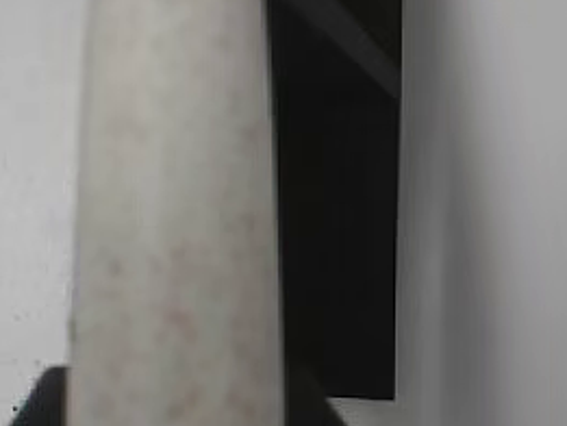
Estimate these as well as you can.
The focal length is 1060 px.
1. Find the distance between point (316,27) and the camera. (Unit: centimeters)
18.7 centimeters
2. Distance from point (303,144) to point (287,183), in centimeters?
1.1 centimeters
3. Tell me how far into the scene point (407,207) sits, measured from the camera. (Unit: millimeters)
277 millimeters
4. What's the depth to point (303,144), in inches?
10.7 inches
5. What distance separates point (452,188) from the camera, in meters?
0.277 meters
